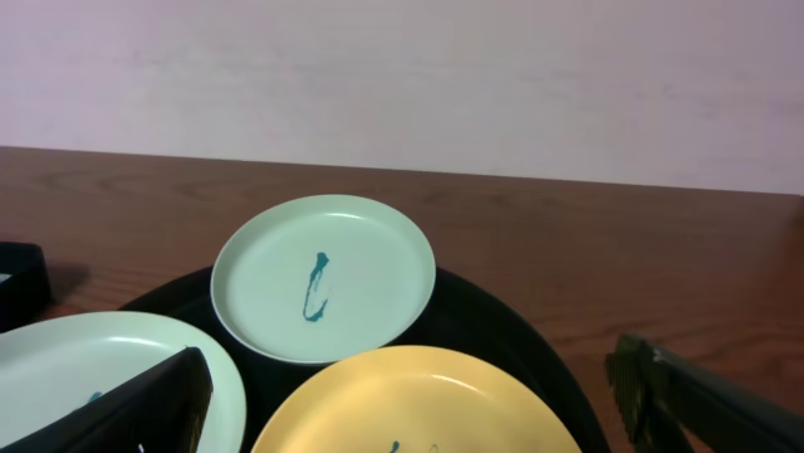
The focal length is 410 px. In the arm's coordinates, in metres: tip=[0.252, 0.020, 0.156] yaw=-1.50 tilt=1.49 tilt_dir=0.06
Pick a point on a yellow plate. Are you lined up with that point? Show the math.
Yellow plate: at (415, 390)
Going straight down, the gripper lands: below the picture
Error right in the picture ≈ 0.016 m
Error up in the picture ≈ 0.116 m
Picture right, in the arm's axes = (cos(yaw), sin(yaw)) = (cos(-1.50), sin(-1.50)) = (0.071, -0.997)
Picture up, in the arm's axes = (-sin(yaw), cos(yaw)) = (0.997, 0.071)
Move = error right * picture right + error up * picture up = 0.016 * (0.071, -0.997) + 0.116 * (0.997, 0.071) = (0.117, -0.008) m
Goal = tip + move = (0.252, 0.020) + (0.117, -0.008) = (0.369, 0.012) m
Distance to move = sqrt(0.117^2 + (-0.008)^2) = 0.117 m
Lined up (within 0.02 m)? 0.117 >= 0.02, so no
